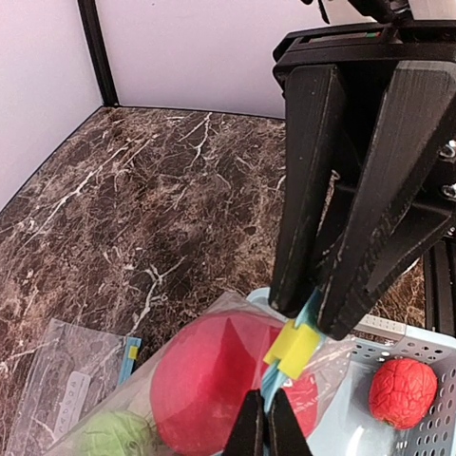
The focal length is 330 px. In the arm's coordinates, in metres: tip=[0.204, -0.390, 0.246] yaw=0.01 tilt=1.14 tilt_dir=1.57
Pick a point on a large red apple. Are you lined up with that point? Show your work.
Large red apple: pixel (211, 365)
Where the gripper would land if lowered straight down: (262, 445)
Error right in the image ≈ -0.022 m
Error up in the image ≈ 0.019 m
Image right, in the arm's axes = (cos(yaw), sin(yaw)) = (cos(0.01), sin(0.01)) = (1.000, 0.010)
Image up, in the arm's axes = (-sin(yaw), cos(yaw)) = (-0.010, 1.000)
Move = error right × image right + error up × image up = -0.022 × (1.000, 0.010) + 0.019 × (-0.010, 1.000) = (-0.022, 0.019) m
Goal = tip + move = (0.204, -0.390) + (-0.022, 0.019) = (0.182, -0.371) m
Distance to move = √((-0.022)² + 0.019²) = 0.029 m
Lined up (within 0.02 m)? 0.029 ≥ 0.02, so no
